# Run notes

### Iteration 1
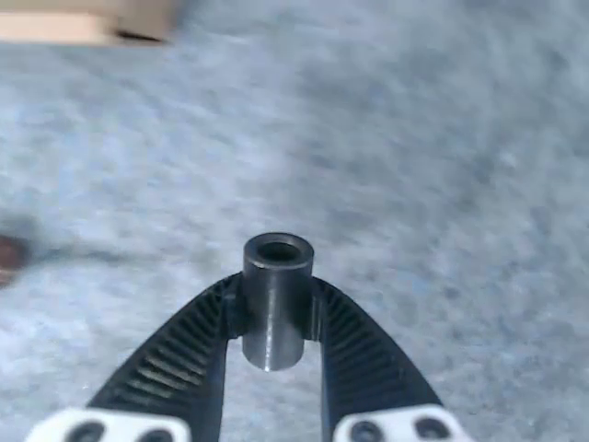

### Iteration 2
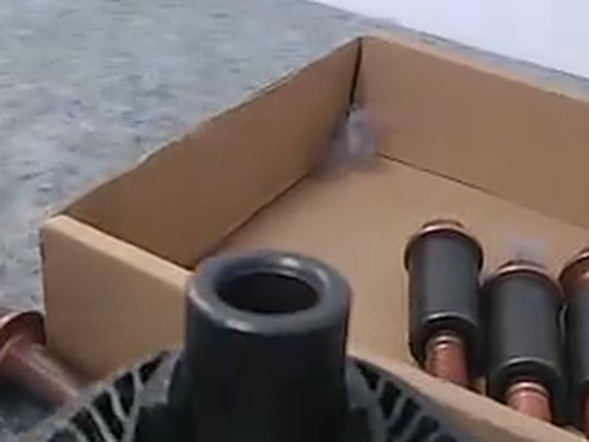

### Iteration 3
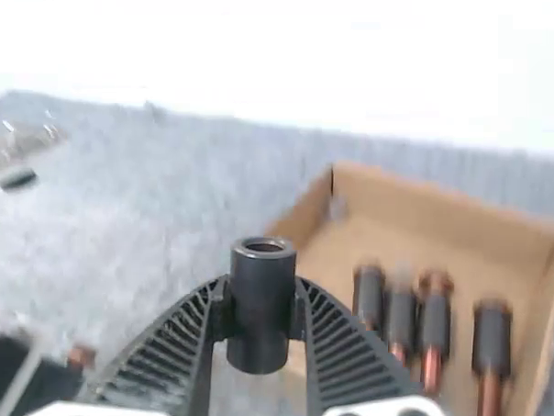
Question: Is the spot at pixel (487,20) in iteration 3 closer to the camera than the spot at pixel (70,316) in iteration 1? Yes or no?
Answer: no

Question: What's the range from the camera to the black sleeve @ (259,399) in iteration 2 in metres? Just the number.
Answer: 0.10

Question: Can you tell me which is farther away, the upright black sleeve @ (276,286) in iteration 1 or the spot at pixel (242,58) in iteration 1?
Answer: spot at pixel (242,58) in iteration 1

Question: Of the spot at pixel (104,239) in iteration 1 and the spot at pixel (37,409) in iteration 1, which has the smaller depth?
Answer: spot at pixel (104,239) in iteration 1

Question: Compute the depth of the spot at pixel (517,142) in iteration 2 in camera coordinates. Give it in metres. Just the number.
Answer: 0.31

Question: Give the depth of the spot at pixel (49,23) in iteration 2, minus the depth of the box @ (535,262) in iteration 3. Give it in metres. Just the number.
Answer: 0.16

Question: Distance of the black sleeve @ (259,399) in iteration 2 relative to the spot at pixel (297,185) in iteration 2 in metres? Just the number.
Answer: 0.20

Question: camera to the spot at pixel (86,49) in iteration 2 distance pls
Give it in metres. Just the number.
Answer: 0.39

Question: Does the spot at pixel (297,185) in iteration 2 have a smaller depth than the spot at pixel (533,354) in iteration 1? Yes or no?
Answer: no

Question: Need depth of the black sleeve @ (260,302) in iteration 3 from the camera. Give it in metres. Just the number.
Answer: 0.11

